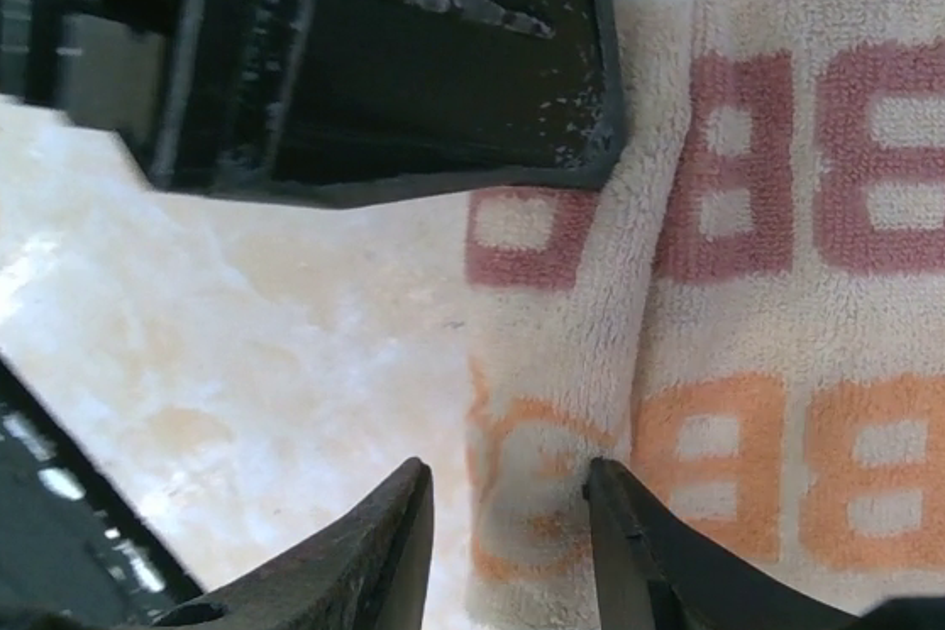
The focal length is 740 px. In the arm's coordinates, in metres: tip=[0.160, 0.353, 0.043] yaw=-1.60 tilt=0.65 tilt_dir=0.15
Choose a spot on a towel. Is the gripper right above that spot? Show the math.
Towel: pixel (879, 312)
Spot straight below the gripper: (514, 473)
Error right in the image ≈ 0.070 m
Error up in the image ≈ 0.033 m
Image right, in the arm's axes = (cos(yaw), sin(yaw)) = (cos(-1.60), sin(-1.60)) = (-0.029, -1.000)
Image up, in the arm's axes = (-sin(yaw), cos(yaw)) = (1.000, -0.029)
Move = error right · image right + error up · image up = 0.070 · (-0.029, -1.000) + 0.033 · (1.000, -0.029) = (0.031, -0.071) m
Target = tip + move = (0.160, 0.353) + (0.031, -0.071) = (0.191, 0.282) m
Distance to move = √(0.031² + (-0.071)²) = 0.077 m
Lined up (within 0.02 m)? 0.077 ≥ 0.02, so no
